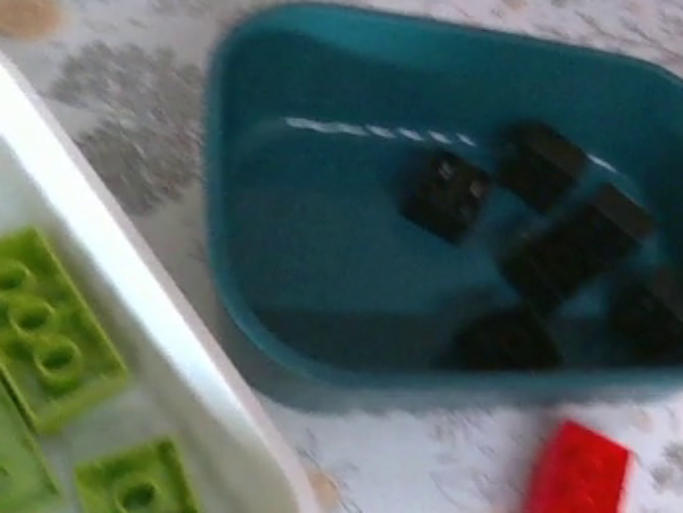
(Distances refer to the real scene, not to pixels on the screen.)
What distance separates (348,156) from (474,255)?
2.90 inches

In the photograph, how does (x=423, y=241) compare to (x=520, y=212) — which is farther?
(x=520, y=212)

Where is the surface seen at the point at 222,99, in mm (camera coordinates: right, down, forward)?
(-41, -55, 280)

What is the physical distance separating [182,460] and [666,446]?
210mm

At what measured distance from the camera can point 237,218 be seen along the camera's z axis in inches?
12.82

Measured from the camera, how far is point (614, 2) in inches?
19.11

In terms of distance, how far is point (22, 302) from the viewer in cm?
26.7

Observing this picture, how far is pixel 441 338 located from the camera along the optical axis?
1.067 feet

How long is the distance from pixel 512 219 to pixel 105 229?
0.195m

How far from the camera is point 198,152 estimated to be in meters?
0.343

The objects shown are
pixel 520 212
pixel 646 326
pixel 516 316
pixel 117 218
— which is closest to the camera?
pixel 117 218

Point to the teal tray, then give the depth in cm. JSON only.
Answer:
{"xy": [279, 131], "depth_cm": 34.9}

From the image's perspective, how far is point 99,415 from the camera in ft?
0.895

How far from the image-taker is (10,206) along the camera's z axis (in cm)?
29.7

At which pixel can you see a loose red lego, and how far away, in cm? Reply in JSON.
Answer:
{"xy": [575, 490], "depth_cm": 28.4}

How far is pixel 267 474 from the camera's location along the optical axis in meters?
0.226

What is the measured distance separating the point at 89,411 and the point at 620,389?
189mm

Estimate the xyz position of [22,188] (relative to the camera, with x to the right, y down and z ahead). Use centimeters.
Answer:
(-11.2, -2.4, 28.9)

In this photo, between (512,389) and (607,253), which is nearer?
(512,389)
